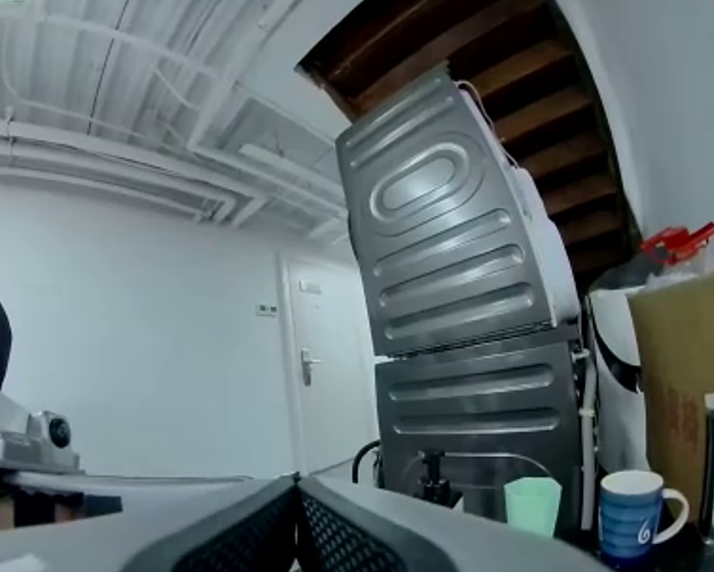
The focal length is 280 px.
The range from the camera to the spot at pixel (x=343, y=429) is 2.52 m.
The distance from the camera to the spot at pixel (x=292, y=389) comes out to 2.22 m.
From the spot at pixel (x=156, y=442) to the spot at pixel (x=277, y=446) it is 0.93 m.
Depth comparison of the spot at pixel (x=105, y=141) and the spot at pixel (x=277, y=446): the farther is the spot at pixel (x=277, y=446).
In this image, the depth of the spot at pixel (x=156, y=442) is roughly 1.27 m.
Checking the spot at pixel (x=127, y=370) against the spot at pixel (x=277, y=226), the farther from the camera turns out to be the spot at pixel (x=277, y=226).
